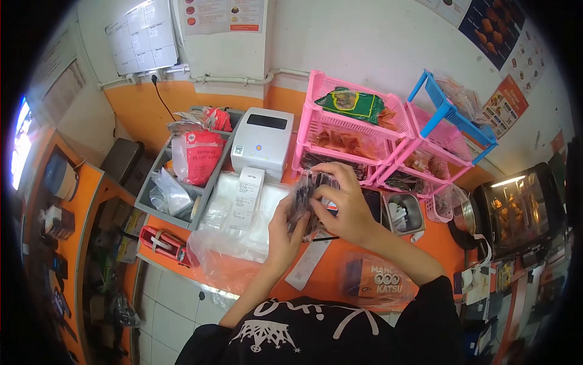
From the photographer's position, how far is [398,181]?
66.5 cm

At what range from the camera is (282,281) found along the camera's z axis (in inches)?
19.89

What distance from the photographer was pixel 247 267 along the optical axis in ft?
1.656

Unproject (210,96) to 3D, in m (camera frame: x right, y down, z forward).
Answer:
(-0.375, -0.385, 0.697)

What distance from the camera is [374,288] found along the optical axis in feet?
1.398

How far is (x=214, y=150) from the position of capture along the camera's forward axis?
21.33 inches

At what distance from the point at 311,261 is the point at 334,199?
0.363 m

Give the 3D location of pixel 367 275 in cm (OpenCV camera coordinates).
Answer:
(20.0, 25.6, 44.4)

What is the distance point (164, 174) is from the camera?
483mm

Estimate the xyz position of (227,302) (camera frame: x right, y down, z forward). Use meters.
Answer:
(-0.196, 0.341, 0.429)

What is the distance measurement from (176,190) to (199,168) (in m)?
0.121

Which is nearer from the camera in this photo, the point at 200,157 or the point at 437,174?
the point at 200,157

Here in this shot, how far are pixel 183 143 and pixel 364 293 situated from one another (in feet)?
2.167

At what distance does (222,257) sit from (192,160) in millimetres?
276

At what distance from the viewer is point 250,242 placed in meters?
0.552

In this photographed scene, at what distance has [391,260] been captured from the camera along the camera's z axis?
0.278 m

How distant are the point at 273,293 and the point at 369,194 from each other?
0.485 m

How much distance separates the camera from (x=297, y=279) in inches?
19.46

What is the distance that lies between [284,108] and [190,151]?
0.514 meters
